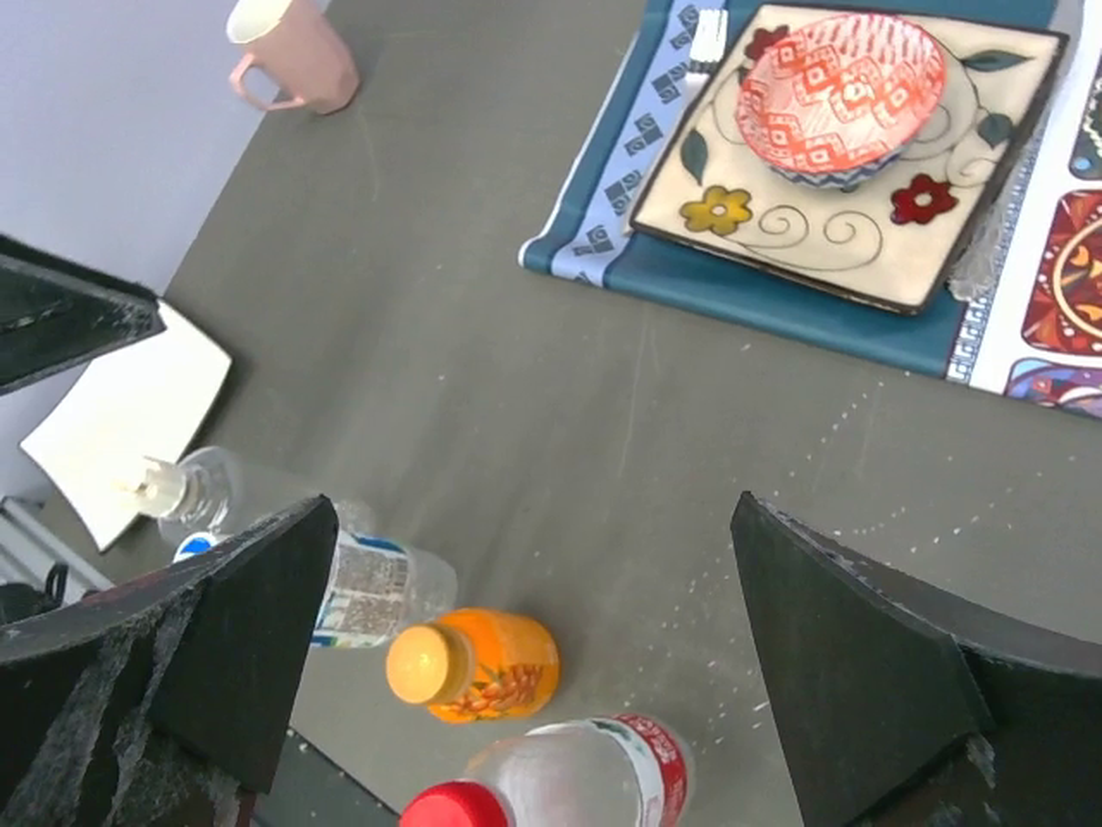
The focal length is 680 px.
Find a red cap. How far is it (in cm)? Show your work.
Position in the image: (457, 802)
Edge pixels: (410, 803), (500, 803)
Apparent size = 500 - 410 = 90 px
Real size ≈ 2.7 cm
Depth = focal length * real size / apparent size = 680 * 2.7 / 90 = 20.4 cm
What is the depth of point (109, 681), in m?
0.07
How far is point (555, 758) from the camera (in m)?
0.25
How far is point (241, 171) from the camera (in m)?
0.76
